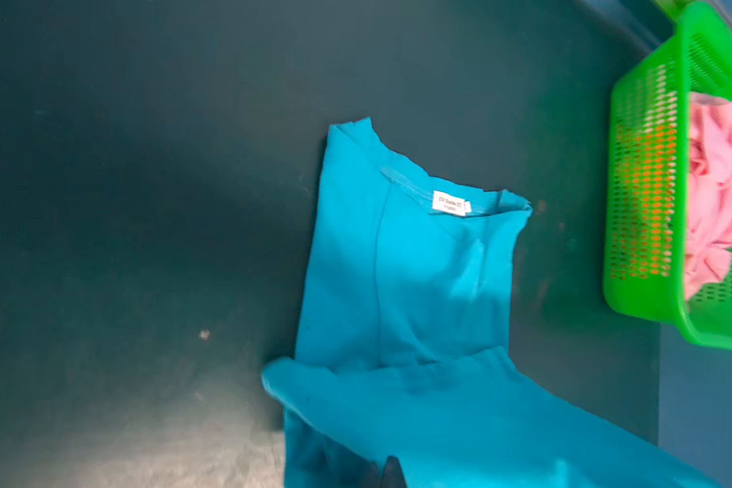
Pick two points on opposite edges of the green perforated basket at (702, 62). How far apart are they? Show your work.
Physical size ≈ 35.4 cm
Edges: (685, 337), (698, 2)
Size in pixels = √((698 - 685)² + (337 - 2)²) = 335 px
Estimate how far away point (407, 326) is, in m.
0.28
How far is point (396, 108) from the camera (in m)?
0.29
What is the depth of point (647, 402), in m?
0.47
